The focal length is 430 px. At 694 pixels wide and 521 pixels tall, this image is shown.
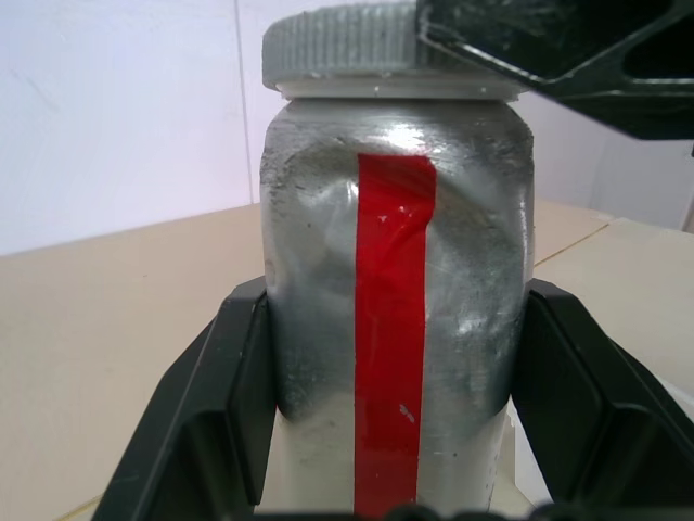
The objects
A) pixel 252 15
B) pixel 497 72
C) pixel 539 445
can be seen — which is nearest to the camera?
pixel 497 72

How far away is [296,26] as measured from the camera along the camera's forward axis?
63 mm

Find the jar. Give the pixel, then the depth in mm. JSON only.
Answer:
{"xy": [395, 294], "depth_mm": 67}

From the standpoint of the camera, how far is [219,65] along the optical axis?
544 mm

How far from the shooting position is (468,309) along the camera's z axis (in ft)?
0.227

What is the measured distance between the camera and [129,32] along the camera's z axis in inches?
18.68

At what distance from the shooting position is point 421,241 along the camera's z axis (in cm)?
6.5

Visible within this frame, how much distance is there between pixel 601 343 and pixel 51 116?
0.557 meters

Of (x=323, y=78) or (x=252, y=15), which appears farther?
(x=252, y=15)

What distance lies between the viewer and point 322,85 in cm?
6.4

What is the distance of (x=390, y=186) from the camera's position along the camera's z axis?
2.49 inches

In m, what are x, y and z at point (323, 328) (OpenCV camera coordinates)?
(-0.004, 0.011, 0.072)

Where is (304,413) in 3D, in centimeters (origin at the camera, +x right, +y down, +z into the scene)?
(-0.8, 2.8, 8.0)

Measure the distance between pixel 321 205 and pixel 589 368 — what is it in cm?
4.7

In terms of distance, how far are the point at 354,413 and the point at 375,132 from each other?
0.156ft

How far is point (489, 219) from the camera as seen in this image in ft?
0.216
